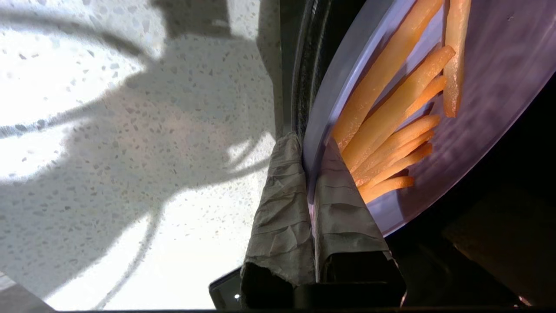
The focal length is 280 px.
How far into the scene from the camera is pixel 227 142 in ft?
0.62

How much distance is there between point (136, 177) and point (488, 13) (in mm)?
219

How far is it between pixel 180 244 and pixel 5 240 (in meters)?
0.10

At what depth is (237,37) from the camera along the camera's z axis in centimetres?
14.9

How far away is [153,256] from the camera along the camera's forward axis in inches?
8.51

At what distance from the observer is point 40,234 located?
15.9 centimetres

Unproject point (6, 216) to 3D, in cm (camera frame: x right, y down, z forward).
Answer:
(-14.0, 2.9, 14.3)

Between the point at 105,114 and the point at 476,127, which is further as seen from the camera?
the point at 476,127

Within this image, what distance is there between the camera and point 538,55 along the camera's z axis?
190 millimetres

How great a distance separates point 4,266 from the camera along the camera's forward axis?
0.16 meters

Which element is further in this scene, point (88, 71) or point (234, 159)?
point (234, 159)

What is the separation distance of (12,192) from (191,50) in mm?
112

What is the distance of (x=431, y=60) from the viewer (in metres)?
0.15

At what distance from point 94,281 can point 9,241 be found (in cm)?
6.6

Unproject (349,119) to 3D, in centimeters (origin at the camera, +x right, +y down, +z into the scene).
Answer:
(3.2, -1.9, 13.3)

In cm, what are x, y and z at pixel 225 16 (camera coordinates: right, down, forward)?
(-2.8, -7.1, 14.0)

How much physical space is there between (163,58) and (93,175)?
0.08m

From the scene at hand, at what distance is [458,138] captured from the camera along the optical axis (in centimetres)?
22.0

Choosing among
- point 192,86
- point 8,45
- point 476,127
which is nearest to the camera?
point 8,45

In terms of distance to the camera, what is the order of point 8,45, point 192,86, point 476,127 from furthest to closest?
point 476,127 > point 192,86 > point 8,45

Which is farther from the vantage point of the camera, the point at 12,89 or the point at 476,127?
the point at 476,127

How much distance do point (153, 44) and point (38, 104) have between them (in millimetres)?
56

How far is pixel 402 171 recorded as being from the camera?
0.697ft
